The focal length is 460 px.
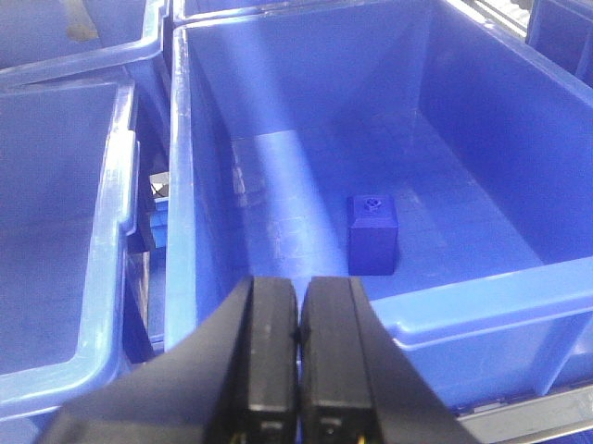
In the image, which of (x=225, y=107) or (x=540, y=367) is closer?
(x=540, y=367)

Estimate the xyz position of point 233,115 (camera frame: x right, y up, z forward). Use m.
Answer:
(-0.074, 0.124, 0.651)

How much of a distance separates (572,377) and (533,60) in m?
0.278

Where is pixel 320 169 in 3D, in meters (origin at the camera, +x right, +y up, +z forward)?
(0.045, 0.043, 0.607)

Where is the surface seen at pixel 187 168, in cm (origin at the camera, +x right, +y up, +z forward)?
(-7.5, 2.5, 34.9)

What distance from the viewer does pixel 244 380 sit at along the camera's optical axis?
0.276 feet

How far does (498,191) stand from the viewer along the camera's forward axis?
51.0 centimetres

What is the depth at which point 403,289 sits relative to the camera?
447 millimetres

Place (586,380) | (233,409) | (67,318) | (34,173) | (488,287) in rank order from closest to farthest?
1. (233,409)
2. (488,287)
3. (586,380)
4. (67,318)
5. (34,173)

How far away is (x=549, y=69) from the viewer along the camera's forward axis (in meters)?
0.413

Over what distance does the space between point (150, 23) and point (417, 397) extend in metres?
0.539

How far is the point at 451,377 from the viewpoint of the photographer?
303mm

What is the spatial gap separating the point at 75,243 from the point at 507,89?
50.0 centimetres

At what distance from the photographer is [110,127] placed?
16.14 inches

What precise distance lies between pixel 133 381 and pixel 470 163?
1.831ft

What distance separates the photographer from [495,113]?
19.48 inches

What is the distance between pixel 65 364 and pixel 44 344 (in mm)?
243

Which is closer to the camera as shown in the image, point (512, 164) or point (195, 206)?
point (195, 206)

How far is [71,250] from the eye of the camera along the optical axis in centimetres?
52.5

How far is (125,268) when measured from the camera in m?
0.297

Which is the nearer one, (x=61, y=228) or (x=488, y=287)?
(x=488, y=287)

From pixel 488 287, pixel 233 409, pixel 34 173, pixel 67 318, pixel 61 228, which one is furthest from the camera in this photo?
pixel 61 228
